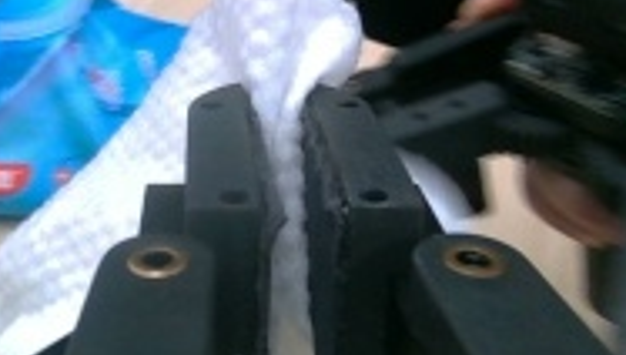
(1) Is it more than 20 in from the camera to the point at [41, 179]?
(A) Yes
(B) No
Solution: B
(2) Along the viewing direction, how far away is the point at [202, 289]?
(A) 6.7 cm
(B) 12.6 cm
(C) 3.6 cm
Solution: A
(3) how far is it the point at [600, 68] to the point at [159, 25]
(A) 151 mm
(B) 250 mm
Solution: B
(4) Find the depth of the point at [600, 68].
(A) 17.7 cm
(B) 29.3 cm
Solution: A
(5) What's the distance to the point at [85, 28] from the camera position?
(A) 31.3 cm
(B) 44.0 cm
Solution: A
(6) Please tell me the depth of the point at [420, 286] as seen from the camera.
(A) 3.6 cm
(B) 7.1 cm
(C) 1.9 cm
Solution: B
